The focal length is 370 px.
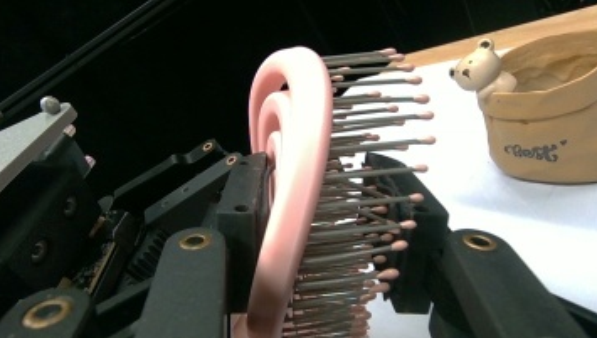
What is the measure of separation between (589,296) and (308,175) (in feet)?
0.639

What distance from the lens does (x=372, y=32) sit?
1495 mm

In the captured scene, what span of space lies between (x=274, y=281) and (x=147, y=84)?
1.120m

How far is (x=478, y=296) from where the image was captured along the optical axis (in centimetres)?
6.1

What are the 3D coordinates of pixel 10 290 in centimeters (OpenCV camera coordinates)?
(-8.9, 3.8, 10.8)

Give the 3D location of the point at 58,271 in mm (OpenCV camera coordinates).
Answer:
(-82, 35, 119)

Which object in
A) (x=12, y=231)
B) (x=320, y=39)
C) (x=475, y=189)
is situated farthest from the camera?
(x=320, y=39)

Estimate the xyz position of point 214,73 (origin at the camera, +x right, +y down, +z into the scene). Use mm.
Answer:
(-272, -309, 1173)

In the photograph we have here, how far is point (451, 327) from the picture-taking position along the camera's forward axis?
76 millimetres

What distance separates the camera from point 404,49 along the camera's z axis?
1.488m

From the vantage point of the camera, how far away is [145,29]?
1036 millimetres

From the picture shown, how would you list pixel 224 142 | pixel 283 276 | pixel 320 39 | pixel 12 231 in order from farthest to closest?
pixel 320 39, pixel 224 142, pixel 12 231, pixel 283 276

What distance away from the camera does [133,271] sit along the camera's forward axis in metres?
0.138

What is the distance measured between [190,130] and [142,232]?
3.445ft

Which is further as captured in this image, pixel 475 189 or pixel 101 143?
pixel 101 143

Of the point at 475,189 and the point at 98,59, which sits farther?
the point at 98,59

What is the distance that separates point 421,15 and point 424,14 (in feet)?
0.050

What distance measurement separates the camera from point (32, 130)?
0.114 meters

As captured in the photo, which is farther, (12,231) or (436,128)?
(436,128)

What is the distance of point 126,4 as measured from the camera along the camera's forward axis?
1037mm

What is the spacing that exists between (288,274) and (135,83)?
1117 millimetres

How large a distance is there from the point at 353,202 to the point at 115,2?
46.34 inches

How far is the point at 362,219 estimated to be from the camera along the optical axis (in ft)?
0.302
